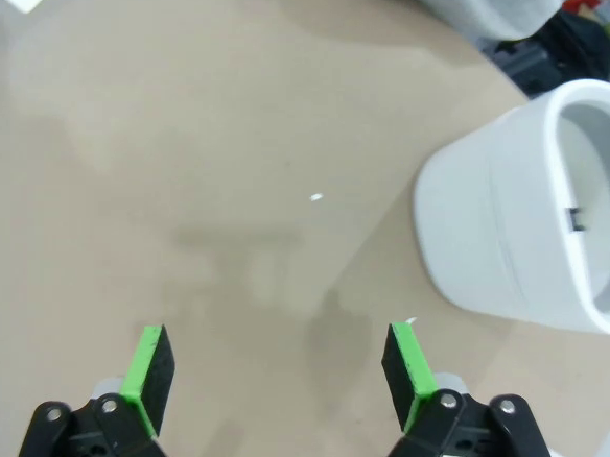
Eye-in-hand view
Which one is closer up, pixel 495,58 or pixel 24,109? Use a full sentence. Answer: Looking at pixel 495,58 and pixel 24,109, the camera sits closer to pixel 24,109.
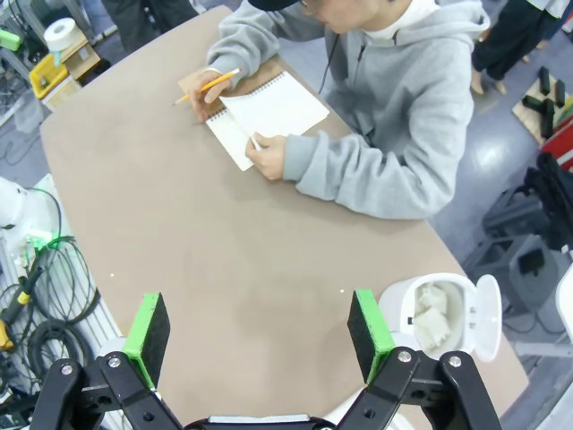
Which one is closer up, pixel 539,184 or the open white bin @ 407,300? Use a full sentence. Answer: Looking at pixel 539,184 and the open white bin @ 407,300, the camera sits closer to the open white bin @ 407,300.
